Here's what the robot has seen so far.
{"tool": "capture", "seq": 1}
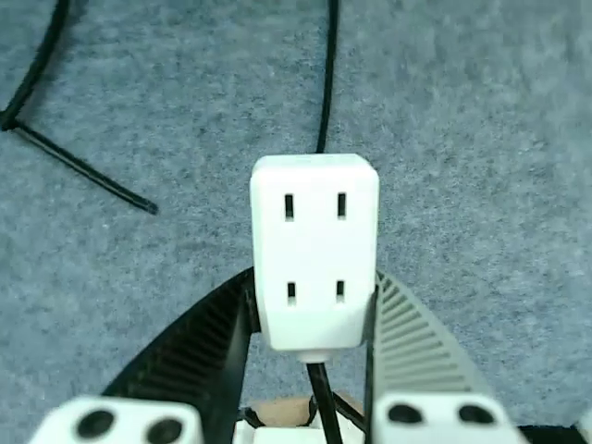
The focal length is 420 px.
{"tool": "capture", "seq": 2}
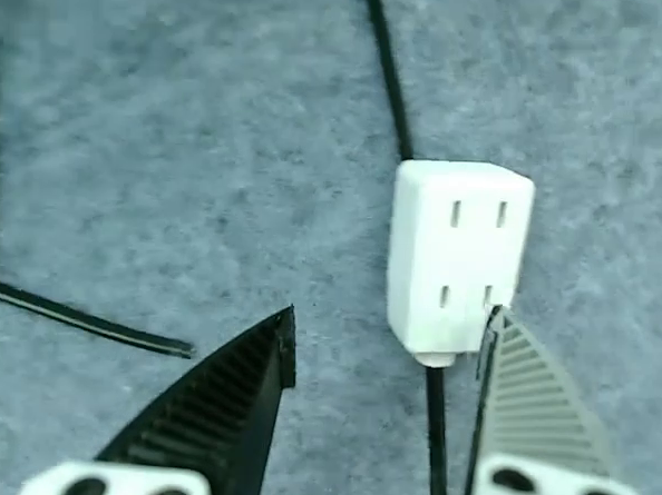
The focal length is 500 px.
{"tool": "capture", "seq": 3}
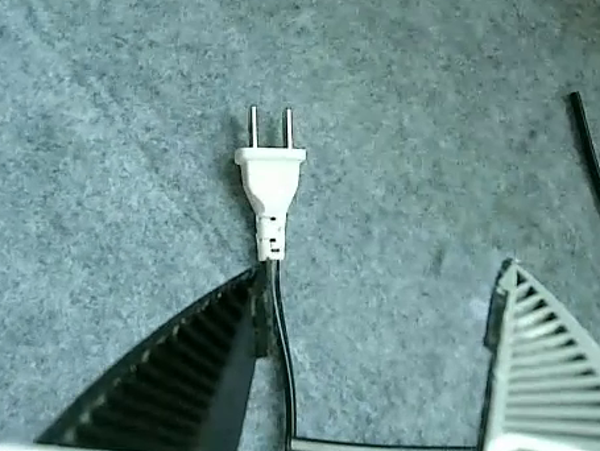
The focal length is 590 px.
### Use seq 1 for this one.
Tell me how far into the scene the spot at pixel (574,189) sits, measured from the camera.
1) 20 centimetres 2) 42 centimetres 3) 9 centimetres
1)

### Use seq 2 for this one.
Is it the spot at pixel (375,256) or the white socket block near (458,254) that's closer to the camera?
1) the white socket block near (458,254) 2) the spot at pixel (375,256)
1)

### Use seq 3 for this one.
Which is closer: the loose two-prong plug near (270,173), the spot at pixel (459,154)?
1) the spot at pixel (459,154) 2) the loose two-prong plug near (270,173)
2)

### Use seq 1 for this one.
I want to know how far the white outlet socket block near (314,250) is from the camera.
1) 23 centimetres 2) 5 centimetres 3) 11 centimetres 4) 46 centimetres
3)

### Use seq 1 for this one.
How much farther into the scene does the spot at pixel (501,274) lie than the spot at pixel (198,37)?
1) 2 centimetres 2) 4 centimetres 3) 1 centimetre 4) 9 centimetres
2)

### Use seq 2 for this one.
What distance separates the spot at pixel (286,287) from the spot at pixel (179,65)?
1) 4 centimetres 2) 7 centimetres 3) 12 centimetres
2)

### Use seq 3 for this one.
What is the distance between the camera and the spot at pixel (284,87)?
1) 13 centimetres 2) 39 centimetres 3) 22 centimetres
3)

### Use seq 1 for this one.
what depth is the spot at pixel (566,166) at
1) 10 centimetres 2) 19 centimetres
2)

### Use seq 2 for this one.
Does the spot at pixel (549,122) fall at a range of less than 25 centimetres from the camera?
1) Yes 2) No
1)

